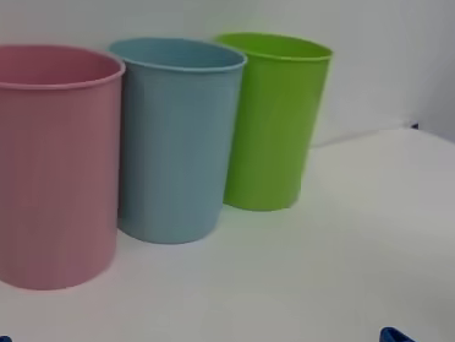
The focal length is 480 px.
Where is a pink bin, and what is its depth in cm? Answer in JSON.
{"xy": [38, 167], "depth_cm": 44.1}
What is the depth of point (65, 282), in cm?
51.4
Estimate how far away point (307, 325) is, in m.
0.502
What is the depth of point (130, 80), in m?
0.515
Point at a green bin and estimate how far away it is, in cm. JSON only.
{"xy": [273, 121], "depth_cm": 63.2}
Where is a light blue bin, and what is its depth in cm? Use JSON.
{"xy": [175, 141], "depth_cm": 53.9}
